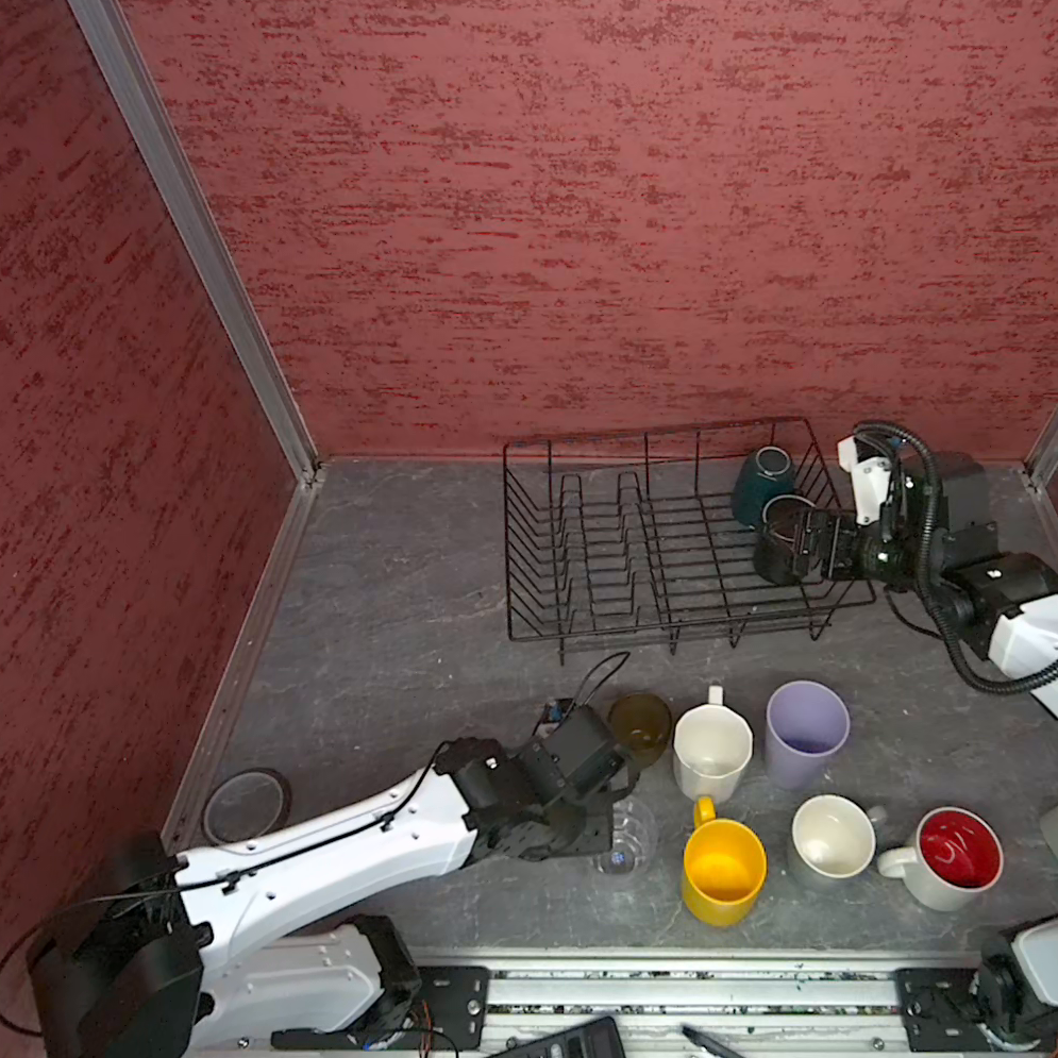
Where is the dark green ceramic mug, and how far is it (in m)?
(770, 473), 1.050 m
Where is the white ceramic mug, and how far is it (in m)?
(711, 741), 0.877 m
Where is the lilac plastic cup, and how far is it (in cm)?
(806, 721), 85.1 cm
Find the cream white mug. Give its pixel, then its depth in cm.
(832, 838), 84.3 cm
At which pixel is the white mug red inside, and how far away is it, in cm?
(955, 856), 83.6 cm
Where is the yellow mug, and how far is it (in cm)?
(724, 862), 83.3 cm
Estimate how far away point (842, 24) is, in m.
0.787
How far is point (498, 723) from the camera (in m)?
0.948
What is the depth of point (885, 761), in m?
0.928
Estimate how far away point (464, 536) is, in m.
1.149
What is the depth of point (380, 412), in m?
1.201
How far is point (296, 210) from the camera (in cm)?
94.9
